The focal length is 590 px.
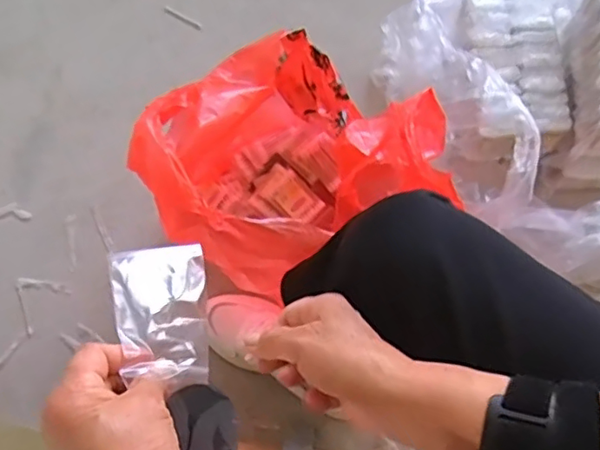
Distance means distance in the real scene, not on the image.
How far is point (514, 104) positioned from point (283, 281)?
0.315m

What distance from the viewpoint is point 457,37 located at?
78.5 cm

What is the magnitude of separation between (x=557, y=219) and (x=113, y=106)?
26.90 inches

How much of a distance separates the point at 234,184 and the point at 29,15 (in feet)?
1.572

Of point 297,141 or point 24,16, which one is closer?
point 297,141

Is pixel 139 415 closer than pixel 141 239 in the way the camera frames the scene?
Yes

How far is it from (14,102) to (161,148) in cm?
46.9

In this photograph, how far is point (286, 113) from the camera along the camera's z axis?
86.3 cm

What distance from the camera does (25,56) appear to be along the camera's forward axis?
96.5 centimetres

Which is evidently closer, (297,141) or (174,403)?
(174,403)

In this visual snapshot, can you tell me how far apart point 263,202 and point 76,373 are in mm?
538

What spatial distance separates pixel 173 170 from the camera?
2.032 feet

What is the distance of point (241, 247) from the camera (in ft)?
2.125

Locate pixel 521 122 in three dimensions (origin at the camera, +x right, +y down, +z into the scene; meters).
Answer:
(0.236, -0.110, 0.641)

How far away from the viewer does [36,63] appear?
37.92 inches

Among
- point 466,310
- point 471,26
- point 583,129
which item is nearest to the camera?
point 466,310

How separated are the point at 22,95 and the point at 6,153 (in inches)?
3.98

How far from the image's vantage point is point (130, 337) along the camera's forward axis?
38.7 centimetres

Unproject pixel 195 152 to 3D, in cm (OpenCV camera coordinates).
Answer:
(-12.1, -8.4, 68.3)

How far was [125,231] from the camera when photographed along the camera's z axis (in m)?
0.917

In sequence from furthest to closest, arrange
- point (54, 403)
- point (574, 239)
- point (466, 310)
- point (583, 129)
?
1. point (583, 129)
2. point (574, 239)
3. point (466, 310)
4. point (54, 403)

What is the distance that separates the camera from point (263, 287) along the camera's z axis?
0.718 metres

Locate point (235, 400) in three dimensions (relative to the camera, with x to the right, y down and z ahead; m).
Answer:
(-0.089, 0.242, 0.812)
